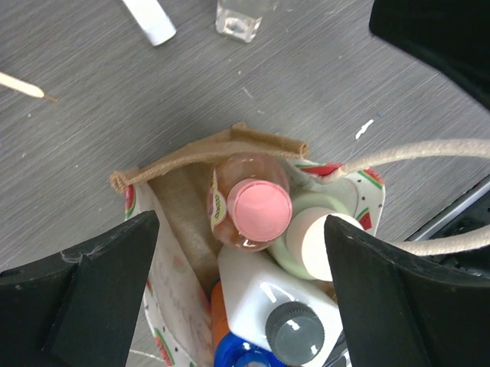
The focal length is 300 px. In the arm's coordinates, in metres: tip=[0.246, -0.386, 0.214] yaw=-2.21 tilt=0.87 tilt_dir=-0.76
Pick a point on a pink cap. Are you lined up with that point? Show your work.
Pink cap: at (259, 206)
Where the gripper would land if lowered straight down: (240, 218)
Offset right in the picture ≈ 0.009 m
Offset up in the picture ≈ 0.005 m
Picture right, in the arm's axes = (cos(yaw), sin(yaw)) = (cos(-2.21), sin(-2.21)) = (-0.597, -0.803)
Picture up, in the arm's axes = (-sin(yaw), cos(yaw)) = (0.803, -0.597)
Move = offset right × picture right + offset up × picture up = 0.009 × (-0.597, -0.803) + 0.005 × (0.803, -0.597) = (-0.001, -0.010) m
New position = tip + move = (0.246, -0.386) + (-0.001, -0.010) = (0.245, -0.396) m
Length of the move = √((-0.001)² + (-0.010)²) = 0.010 m
Lined up (within 0.02 m)? 0.010 < 0.02, so yes
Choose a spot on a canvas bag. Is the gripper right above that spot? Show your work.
Canvas bag: at (184, 267)
Where the gripper would land if lowered straight down: (240, 218)
Offset right in the picture ≈ -0.036 m
Offset up in the picture ≈ -0.078 m
Picture right, in the arm's axes = (cos(yaw), sin(yaw)) = (cos(-2.21), sin(-2.21)) = (-0.597, -0.803)
Picture up, in the arm's axes = (-sin(yaw), cos(yaw)) = (0.803, -0.597)
Move = offset right × picture right + offset up × picture up = -0.036 × (-0.597, -0.803) + (-0.078) × (0.803, -0.597) = (-0.041, 0.075) m
New position = tip + move = (0.246, -0.386) + (-0.041, 0.075) = (0.205, -0.311) m
Length of the move = √((-0.041)² + 0.075²) = 0.085 m
Lined up (within 0.02 m)? 0.085 ≥ 0.02, so no
